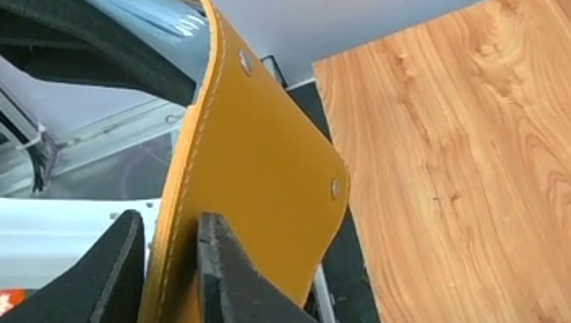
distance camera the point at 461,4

approx. 77.1 centimeters

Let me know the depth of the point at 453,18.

approx. 73.5 centimeters

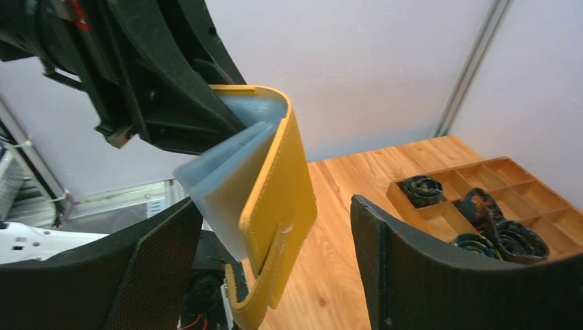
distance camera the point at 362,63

approx. 67.5 centimeters

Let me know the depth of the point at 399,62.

approx. 70.8 centimeters

